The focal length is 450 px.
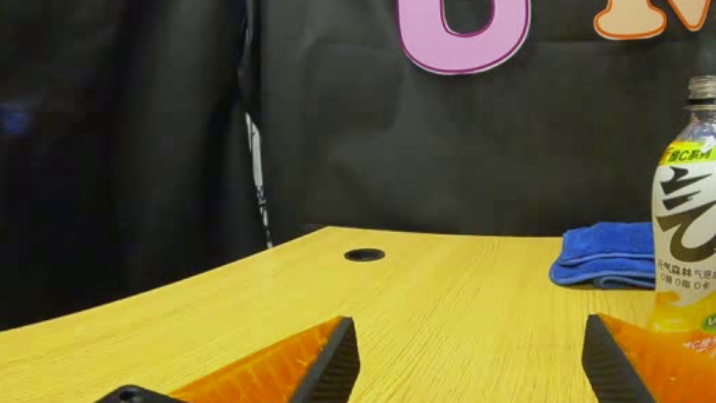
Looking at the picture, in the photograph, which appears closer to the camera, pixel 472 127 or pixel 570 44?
pixel 570 44

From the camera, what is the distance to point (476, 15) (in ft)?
2.309

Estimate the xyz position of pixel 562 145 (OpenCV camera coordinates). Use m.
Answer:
(0.342, -0.102, 0.680)

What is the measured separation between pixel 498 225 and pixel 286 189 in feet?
1.344

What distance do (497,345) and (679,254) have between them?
0.189 m

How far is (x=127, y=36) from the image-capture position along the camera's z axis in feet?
2.020

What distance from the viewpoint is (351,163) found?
0.840 metres

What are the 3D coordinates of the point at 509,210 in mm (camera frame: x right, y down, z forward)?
(265, 22, 746)

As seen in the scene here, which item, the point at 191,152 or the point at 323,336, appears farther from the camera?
the point at 191,152

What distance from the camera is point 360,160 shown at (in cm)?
83.6

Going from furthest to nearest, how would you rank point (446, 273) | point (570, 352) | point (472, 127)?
point (472, 127), point (446, 273), point (570, 352)

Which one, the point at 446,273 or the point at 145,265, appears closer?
the point at 446,273

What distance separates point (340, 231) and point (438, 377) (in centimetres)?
53.0

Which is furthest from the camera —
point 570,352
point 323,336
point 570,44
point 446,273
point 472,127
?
point 472,127

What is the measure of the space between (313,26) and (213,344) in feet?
2.250

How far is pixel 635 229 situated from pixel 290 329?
0.408 meters

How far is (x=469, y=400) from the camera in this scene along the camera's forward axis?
9.95 inches

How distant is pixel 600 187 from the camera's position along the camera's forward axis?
2.183 feet

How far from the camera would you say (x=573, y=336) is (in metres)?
0.321

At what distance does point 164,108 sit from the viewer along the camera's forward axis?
2.255 ft

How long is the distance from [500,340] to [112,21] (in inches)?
28.66

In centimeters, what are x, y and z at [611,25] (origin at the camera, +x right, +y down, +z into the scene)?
(41.1, -32.6, 58.4)

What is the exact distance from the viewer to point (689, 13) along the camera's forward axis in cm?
51.2
